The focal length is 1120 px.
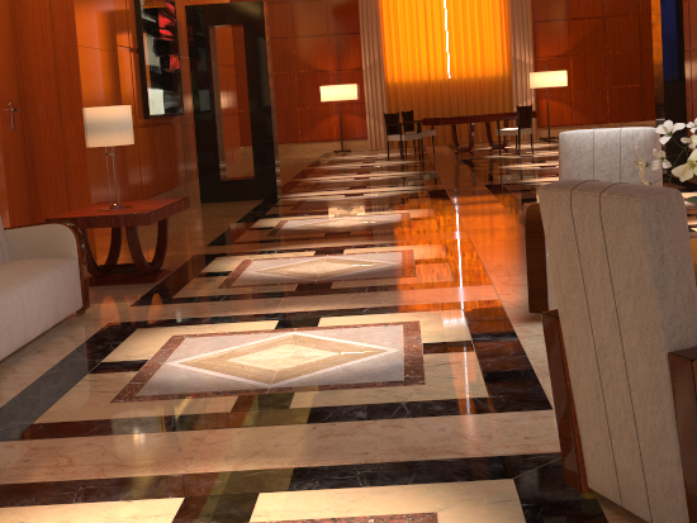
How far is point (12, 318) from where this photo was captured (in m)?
5.65

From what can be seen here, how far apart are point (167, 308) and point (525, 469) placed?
3786mm

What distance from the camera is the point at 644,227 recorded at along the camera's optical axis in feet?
8.67

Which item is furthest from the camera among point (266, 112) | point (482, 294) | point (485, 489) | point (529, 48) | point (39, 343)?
point (529, 48)

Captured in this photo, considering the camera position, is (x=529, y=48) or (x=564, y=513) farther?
(x=529, y=48)

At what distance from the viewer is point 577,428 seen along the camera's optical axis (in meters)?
3.24

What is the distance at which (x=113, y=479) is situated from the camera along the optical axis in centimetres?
384

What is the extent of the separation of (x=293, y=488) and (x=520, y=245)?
5360 millimetres

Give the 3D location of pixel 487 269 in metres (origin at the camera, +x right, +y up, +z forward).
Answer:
(0.95, -0.05, 7.66)

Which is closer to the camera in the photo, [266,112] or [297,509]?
[297,509]

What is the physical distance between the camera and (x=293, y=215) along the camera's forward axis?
12.1m

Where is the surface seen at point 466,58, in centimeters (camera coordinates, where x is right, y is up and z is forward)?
(268, 459, 2515)

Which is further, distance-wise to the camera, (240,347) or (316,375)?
(240,347)

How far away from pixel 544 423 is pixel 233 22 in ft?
35.2

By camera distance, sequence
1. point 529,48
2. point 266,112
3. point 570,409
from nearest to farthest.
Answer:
point 570,409 < point 266,112 < point 529,48

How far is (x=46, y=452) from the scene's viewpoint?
420 cm

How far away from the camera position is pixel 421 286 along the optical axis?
23.4 feet

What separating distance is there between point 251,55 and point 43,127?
5052mm

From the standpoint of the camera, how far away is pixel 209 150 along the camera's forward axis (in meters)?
14.2

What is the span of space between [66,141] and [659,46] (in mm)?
7898

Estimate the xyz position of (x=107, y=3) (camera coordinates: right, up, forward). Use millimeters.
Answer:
(-2218, 2378, 10296)

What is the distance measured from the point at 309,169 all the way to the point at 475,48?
7.02 metres

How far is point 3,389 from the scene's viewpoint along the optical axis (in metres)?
5.21
